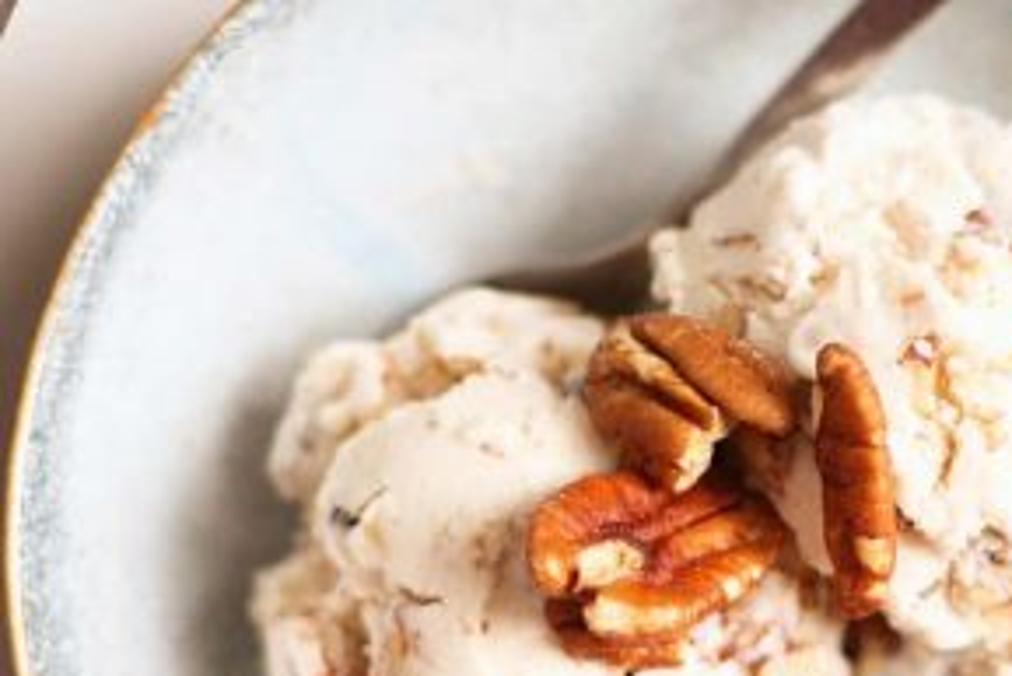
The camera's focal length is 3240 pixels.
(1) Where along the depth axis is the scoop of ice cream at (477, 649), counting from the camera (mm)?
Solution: about 340 mm
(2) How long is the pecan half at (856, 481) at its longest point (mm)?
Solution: about 27 mm
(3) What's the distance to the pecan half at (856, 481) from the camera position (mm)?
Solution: about 323 mm
